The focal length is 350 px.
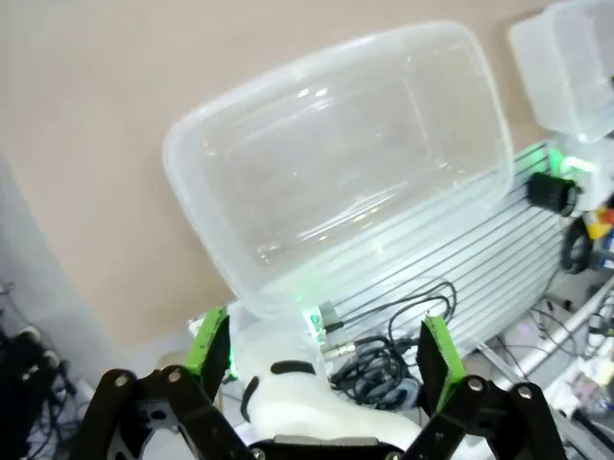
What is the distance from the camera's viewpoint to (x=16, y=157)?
30.9cm

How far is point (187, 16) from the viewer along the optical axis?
1.034ft

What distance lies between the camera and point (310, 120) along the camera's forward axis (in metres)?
0.381

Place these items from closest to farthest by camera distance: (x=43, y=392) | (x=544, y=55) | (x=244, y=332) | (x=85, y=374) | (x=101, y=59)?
1. (x=101, y=59)
2. (x=544, y=55)
3. (x=244, y=332)
4. (x=43, y=392)
5. (x=85, y=374)

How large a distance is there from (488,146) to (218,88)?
321mm

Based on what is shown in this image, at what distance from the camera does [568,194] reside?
0.594 meters

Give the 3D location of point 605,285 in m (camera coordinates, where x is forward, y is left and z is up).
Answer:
(0.720, -0.852, -0.143)

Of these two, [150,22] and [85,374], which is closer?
[150,22]

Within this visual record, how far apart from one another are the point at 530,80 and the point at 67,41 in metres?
0.626

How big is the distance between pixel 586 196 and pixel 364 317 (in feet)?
2.015

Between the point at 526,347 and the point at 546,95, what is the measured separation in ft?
2.017

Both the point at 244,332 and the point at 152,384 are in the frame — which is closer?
the point at 152,384

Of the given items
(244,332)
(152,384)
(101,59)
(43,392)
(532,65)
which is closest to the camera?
(152,384)

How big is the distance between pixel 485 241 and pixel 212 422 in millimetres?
716

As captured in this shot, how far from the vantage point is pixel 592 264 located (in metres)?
0.765

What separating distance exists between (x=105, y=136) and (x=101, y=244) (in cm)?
12.8

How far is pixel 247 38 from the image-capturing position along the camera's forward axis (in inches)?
13.32

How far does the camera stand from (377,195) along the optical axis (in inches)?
16.79

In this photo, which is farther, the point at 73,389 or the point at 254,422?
the point at 73,389

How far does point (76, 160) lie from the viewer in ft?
1.092

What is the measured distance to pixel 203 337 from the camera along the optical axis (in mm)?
117

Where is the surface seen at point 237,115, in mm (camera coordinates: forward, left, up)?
(362, 76, 132)

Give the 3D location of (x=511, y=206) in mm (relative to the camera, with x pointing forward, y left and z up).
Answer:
(661, -442, 62)
